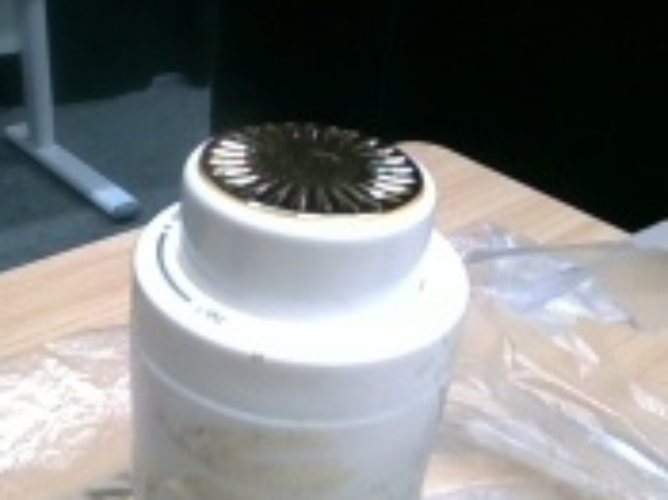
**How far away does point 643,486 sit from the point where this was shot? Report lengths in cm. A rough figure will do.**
28 cm

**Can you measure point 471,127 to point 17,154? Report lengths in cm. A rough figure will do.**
115 cm

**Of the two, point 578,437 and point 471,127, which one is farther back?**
point 471,127

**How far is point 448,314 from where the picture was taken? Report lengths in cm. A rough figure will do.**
10 cm

